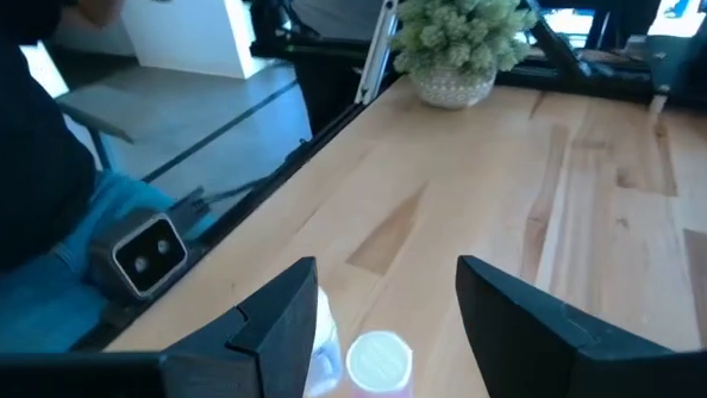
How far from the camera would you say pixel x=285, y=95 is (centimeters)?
About 252.7 centimeters from the camera.
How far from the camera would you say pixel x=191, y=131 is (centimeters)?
About 221.2 centimeters from the camera.
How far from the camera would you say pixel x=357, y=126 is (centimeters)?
About 43.9 centimeters from the camera.
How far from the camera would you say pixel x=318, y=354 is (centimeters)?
About 18.0 centimeters from the camera.
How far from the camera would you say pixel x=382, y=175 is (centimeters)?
About 36.2 centimeters from the camera.
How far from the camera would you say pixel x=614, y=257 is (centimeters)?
About 26.2 centimeters from the camera.
